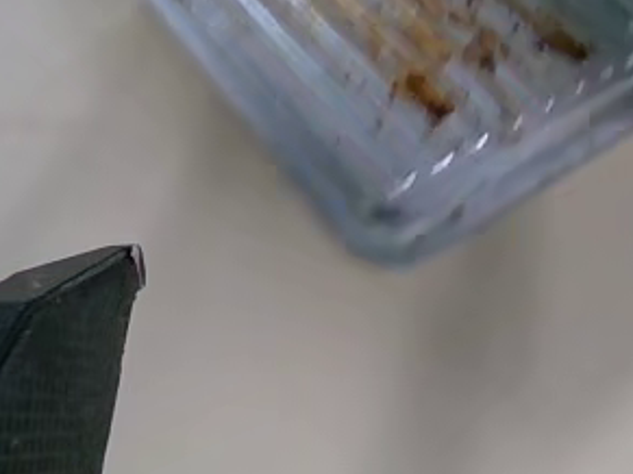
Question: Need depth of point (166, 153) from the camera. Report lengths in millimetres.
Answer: 278mm

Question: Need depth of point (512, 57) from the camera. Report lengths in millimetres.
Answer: 237mm

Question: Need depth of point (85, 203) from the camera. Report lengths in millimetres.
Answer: 264mm

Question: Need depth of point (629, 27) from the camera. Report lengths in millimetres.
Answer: 238mm

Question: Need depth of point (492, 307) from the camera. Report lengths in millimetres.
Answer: 240mm

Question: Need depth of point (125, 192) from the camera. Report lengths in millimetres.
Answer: 267mm

